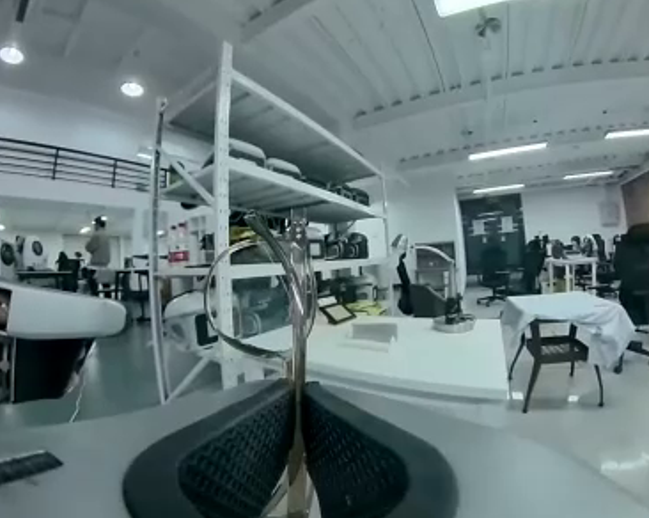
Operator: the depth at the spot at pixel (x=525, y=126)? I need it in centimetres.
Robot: 338.5 centimetres
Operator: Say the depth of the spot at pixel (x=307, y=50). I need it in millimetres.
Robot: 2016 millimetres
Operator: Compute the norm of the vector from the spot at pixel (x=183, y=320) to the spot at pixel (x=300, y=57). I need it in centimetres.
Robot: 241.9 centimetres
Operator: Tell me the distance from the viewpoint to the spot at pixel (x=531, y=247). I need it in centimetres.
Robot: 318.6 centimetres
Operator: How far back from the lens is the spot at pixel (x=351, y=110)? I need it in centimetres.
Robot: 311.1 centimetres
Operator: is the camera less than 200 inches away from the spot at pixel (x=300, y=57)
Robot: Yes
